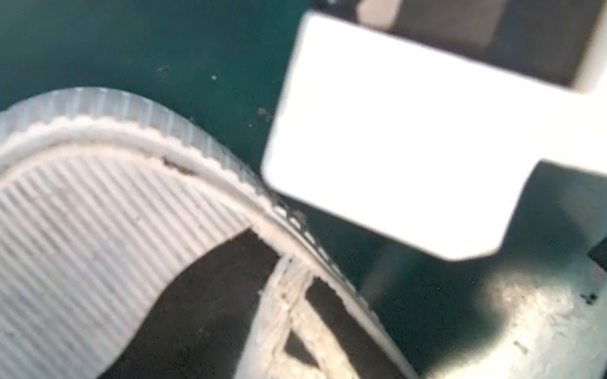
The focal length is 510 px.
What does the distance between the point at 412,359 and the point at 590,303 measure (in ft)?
0.182

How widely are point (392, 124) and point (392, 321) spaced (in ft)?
0.302

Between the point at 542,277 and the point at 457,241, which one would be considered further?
the point at 542,277

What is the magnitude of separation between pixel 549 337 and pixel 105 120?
13.4 cm

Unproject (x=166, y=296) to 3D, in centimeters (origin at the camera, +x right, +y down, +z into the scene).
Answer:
(-2.9, 2.1, 10.8)

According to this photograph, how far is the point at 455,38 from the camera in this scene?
62 mm

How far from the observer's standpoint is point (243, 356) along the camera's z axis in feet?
0.352

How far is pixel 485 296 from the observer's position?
0.149m

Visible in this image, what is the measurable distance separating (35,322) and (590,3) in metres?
0.111

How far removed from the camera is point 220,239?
4.29 inches

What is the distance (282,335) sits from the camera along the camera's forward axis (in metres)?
0.108

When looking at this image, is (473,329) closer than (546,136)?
No

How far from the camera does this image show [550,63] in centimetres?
6.3

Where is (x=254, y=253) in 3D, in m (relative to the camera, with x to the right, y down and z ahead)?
(-0.011, 0.013, 0.110)

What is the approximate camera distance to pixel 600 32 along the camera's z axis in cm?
6.2

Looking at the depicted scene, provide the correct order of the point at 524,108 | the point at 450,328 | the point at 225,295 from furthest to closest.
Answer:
the point at 450,328, the point at 225,295, the point at 524,108

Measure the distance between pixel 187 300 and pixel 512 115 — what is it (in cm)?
7.4

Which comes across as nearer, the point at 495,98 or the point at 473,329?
the point at 495,98

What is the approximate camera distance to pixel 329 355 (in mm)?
110

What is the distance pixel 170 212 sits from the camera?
0.106 m

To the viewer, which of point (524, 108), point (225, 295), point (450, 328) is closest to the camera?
point (524, 108)

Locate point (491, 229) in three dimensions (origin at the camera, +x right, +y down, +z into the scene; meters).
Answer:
(0.023, 0.005, 0.066)
